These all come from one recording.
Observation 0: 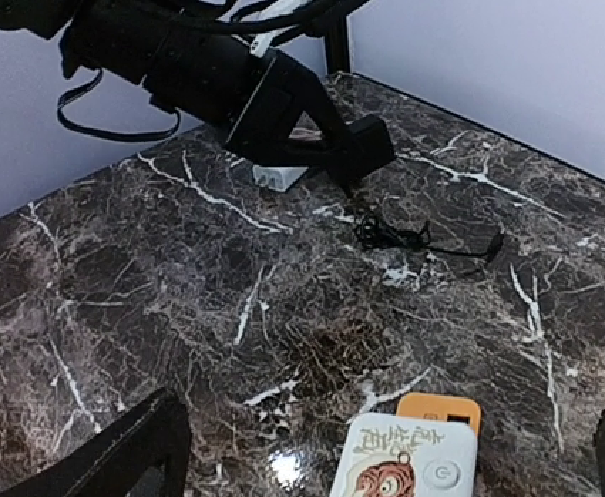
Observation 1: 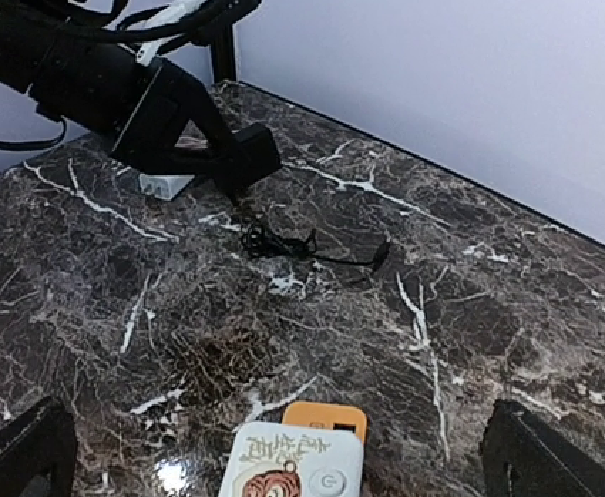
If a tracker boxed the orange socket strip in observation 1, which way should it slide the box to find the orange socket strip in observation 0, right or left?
right

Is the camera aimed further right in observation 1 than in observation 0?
yes

